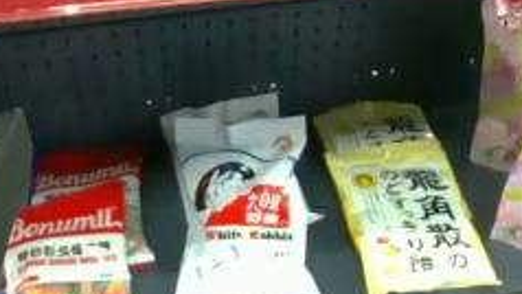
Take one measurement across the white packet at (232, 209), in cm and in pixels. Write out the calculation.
Actual span ≈ 12.7 cm
Endpoints: (186, 213), (306, 204)
Apparent span = √((306 − 186)² + (213 − 204)²) = 120 px
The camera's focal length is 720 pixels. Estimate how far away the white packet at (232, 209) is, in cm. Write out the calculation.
Distance = focal length × actual span / apparent span = 720 × 12.7 / 120 = 76.2 cm
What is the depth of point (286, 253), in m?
0.726
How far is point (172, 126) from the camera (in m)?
0.824
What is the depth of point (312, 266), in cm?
74.2
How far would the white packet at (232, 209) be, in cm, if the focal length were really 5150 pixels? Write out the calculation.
Distance = focal length × actual span / apparent span = 5150 × 12.7 / 120 = 545.0 cm
